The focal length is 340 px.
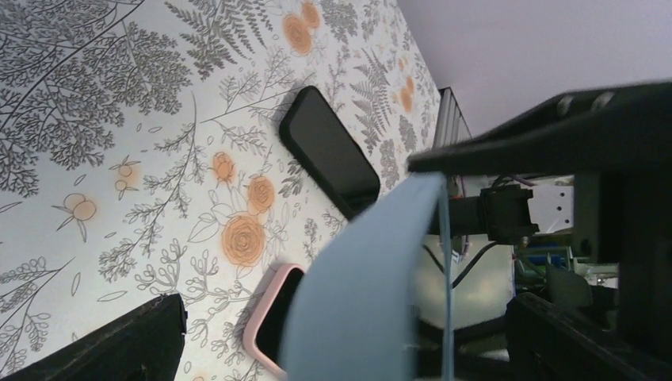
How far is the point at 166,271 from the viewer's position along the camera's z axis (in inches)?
8.12

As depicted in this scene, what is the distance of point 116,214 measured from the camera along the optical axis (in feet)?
0.620

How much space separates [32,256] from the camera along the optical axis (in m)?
0.158

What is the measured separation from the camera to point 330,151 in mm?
345

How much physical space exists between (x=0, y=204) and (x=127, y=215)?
52mm

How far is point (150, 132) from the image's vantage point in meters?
0.210

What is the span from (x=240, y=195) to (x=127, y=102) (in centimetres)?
9.5

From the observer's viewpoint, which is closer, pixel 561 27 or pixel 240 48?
pixel 240 48

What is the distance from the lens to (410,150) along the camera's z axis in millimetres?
530

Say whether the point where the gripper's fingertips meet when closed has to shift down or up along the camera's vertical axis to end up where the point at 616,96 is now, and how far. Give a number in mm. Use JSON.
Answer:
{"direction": "up", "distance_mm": 62}

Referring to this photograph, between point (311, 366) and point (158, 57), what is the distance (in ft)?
0.732

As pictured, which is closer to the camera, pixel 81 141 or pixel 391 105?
pixel 81 141

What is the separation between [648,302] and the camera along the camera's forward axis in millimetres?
119

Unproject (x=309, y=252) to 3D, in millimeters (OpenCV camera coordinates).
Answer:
(-25, 57, 313)

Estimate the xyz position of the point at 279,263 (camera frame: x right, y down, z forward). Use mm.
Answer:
(-48, 60, 281)

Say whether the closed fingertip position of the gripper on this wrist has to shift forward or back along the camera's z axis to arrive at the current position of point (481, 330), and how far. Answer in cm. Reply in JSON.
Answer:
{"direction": "forward", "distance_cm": 5.5}

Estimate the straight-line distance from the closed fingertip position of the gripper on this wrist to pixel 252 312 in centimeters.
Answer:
17.8

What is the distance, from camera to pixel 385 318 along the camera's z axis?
0.072m

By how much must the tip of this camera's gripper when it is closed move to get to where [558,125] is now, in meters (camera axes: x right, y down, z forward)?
(0.062, -0.053, 0.004)

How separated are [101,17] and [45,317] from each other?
0.164 m

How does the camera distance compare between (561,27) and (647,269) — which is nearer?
(647,269)

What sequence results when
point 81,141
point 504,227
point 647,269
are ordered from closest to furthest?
point 647,269
point 81,141
point 504,227

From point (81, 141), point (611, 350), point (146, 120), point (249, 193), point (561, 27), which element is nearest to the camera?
point (611, 350)

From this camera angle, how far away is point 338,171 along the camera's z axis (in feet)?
1.155

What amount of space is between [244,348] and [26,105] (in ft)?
0.629

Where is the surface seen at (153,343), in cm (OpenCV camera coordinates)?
(-4.4, 3.7, 8.1)

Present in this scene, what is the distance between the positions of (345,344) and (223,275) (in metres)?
0.187
